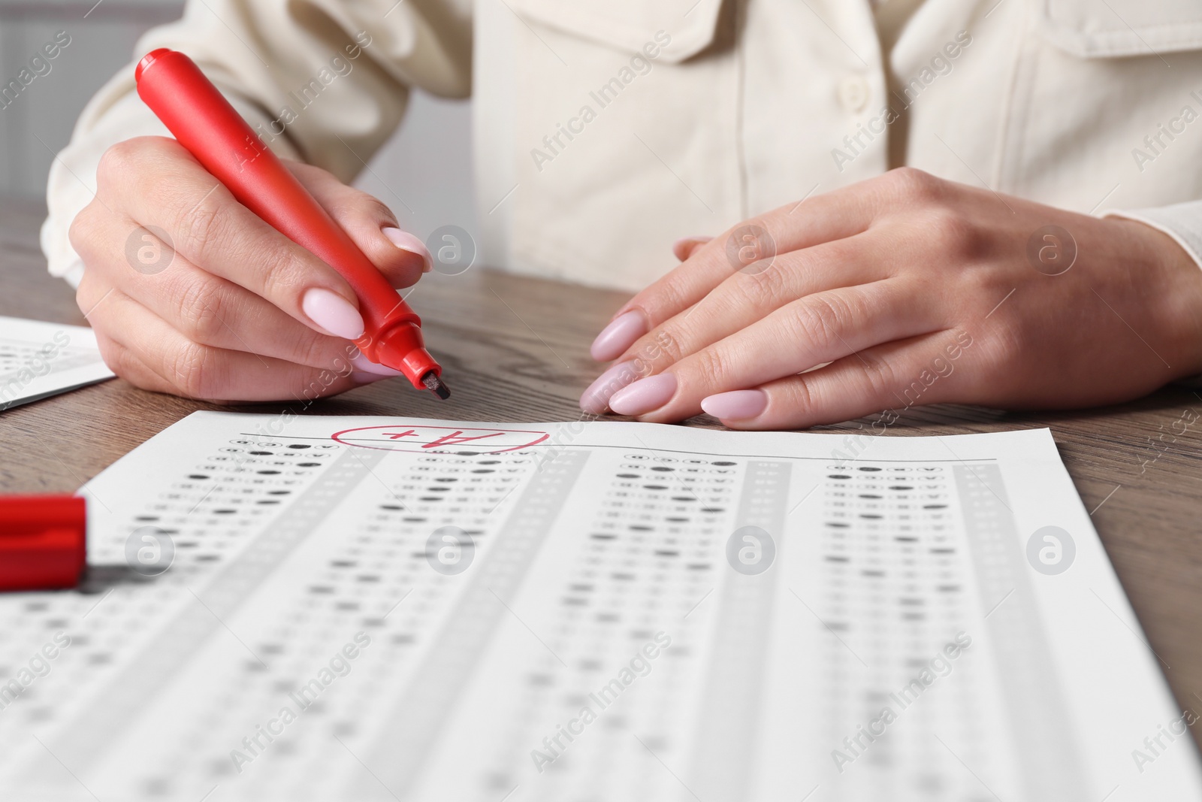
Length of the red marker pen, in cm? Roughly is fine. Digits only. 12
